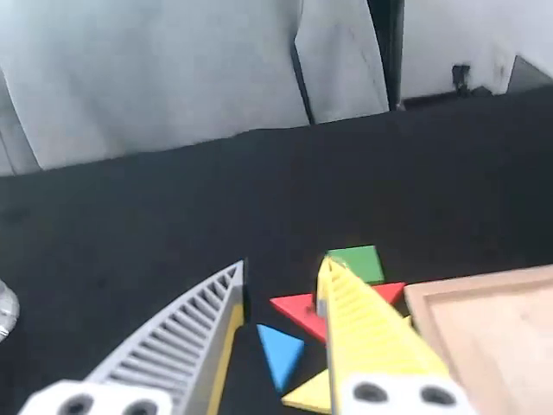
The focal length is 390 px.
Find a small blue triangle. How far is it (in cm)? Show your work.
Pixel: (277, 349)
Endpoints: (266, 359), (302, 347)
Apparent size = √((302 - 266)² + (359 - 347)²) = 38 px
Actual size ≈ 2.4 cm
Depth = focal length × actual size / apparent size = 390 × 2.4 / 38 = 24.6 cm
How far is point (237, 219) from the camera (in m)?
0.369
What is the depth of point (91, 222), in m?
0.407
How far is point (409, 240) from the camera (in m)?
0.311
